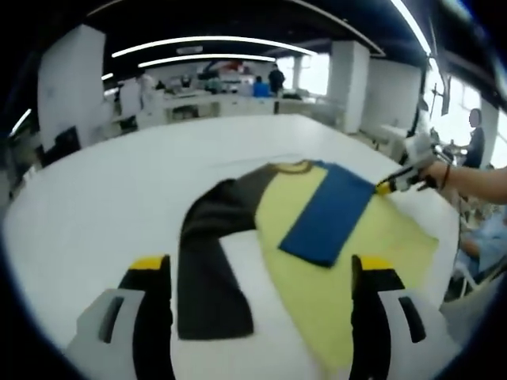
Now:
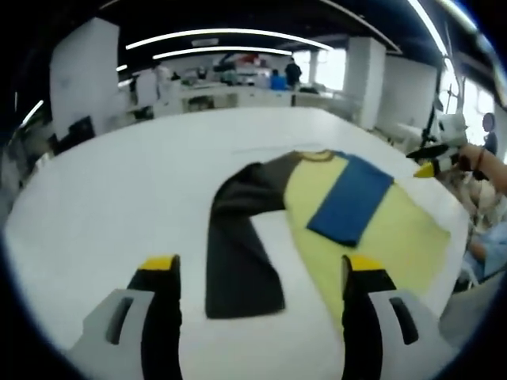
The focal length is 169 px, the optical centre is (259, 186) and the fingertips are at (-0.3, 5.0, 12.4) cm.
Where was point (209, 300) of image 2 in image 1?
[180, 321]
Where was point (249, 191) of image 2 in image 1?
[220, 211]
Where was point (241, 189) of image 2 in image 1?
[211, 209]
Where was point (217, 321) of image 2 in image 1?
[188, 341]
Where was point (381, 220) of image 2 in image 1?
[361, 234]
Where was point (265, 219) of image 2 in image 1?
[235, 240]
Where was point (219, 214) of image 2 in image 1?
[188, 235]
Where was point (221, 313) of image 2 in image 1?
[192, 335]
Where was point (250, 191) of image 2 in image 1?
[221, 211]
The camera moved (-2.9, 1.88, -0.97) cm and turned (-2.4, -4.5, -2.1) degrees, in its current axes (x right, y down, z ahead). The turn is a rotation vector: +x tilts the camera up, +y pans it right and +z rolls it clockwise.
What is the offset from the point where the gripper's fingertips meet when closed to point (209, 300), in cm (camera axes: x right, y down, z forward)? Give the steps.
Match in image 1: (180, 321)
Lens distortion: too large to triangulate
Depth ~ 15.2 cm
Right of the camera ~ -5.7 cm
Down from the camera ~ 13.0 cm
Offset = (right, down, depth) - fingertips = (-5.7, 13.0, 15.2) - (-0.3, 5.0, 12.4) = (-5.4, 8.0, 2.8) cm
Would the fingertips close on that exact spot? no
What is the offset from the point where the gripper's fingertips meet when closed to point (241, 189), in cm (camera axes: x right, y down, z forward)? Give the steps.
Match in image 1: (211, 209)
Lens distortion: too large to triangulate
Depth ~ 29.2 cm
Right of the camera = (x - centre x) * depth / focal length = (241 - 259) * 29.2 / 169 = -3.1 cm
Down from the camera = (y - centre y) * depth / focal length = (189 - 186) * 29.2 / 169 = 0.5 cm
Offset = (right, down, depth) - fingertips = (-3.1, 0.5, 29.2) - (-0.3, 5.0, 12.4) = (-2.8, -4.5, 16.8) cm
Would the fingertips close on that exact spot? no
